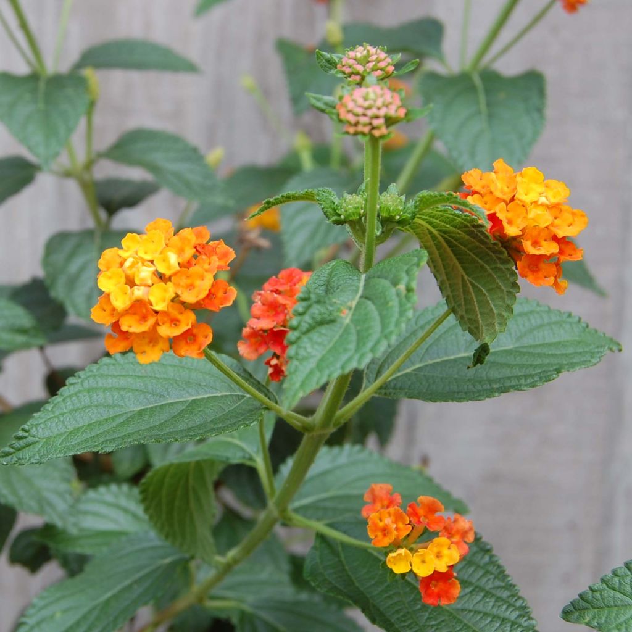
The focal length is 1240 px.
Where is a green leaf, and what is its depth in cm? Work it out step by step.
Position in the image: (505, 361)
Edge pixels: (365, 376), (615, 340)
Apparent size = sqrt((615 - 365)**2 + (376 - 340)**2) = 253 px
Real size ~ 7.1 cm
Distance = focal length * real size / apparent size = 1240 * 7.1 / 253 = 34.8 cm
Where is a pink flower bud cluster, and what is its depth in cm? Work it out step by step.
Position in the image: (370, 110)
Edge pixels: (338, 113), (404, 107)
Apparent size = sqrt((404 - 338)**2 + (113 - 107)**2) = 66 px
Real size ~ 1.5 cm
Distance = focal length * real size / apparent size = 1240 * 1.5 / 66 = 28.2 cm
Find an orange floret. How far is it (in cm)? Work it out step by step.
Position in the image: (162, 291)
Edge pixels: (108, 351), (210, 235)
Apparent size = sqrt((210 - 108)**2 + (351 - 235)**2) = 154 px
Real size ~ 3.6 cm
Distance = focal length * real size / apparent size = 1240 * 3.6 / 154 = 29.0 cm
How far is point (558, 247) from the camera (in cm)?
29.5
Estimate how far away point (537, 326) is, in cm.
35.5
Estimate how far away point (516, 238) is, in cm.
29.7
